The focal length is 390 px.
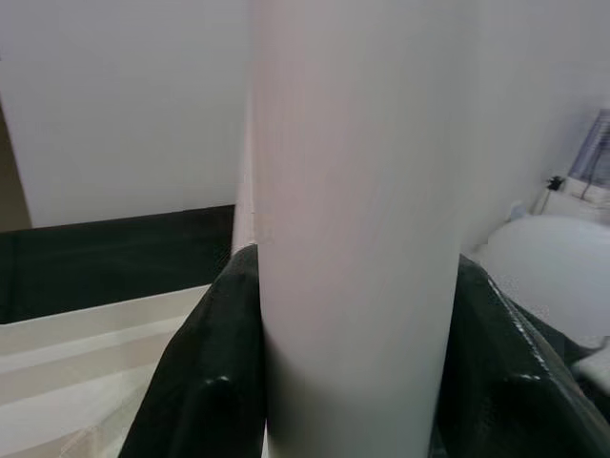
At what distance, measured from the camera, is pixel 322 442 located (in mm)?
63

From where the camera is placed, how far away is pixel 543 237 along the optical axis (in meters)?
0.852

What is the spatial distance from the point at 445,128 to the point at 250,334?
42 millimetres

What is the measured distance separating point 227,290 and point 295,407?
0.022 metres

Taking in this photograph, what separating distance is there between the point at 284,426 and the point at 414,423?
0.85 inches

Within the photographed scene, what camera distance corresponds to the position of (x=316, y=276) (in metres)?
0.057

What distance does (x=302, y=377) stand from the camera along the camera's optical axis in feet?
0.199

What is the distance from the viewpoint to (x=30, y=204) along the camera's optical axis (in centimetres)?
51.2

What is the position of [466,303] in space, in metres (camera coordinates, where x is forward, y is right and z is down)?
(0.065, 0.026, 0.013)

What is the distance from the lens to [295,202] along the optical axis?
5.7 centimetres

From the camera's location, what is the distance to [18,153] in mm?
483

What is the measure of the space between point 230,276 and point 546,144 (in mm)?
1015

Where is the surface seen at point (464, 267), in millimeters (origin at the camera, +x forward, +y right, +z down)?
(73, 29, 8)

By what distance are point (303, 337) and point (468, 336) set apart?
2.6cm

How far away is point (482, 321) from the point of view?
61 mm

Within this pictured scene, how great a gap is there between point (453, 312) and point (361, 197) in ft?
0.091

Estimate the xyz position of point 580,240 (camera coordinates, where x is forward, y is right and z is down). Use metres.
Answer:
(0.834, 0.585, 0.030)

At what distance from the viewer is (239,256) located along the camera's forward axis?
0.078 meters
